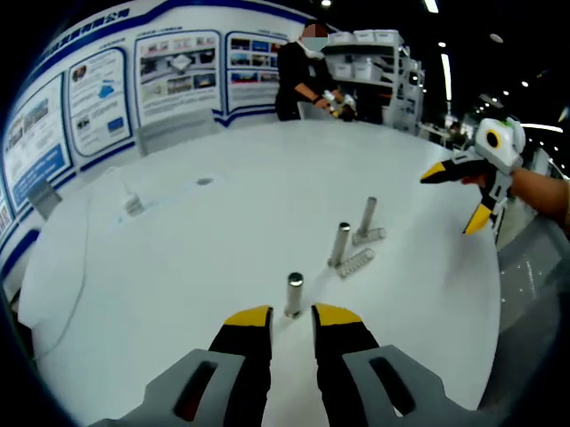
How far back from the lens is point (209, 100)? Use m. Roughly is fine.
About 1.64 meters.

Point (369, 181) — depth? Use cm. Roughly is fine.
About 39 centimeters.

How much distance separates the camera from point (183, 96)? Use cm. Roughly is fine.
About 141 centimeters.

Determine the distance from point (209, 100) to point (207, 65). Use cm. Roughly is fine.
About 43 centimeters.

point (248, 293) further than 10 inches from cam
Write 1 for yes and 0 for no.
0

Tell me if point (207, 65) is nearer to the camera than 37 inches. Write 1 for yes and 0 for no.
0

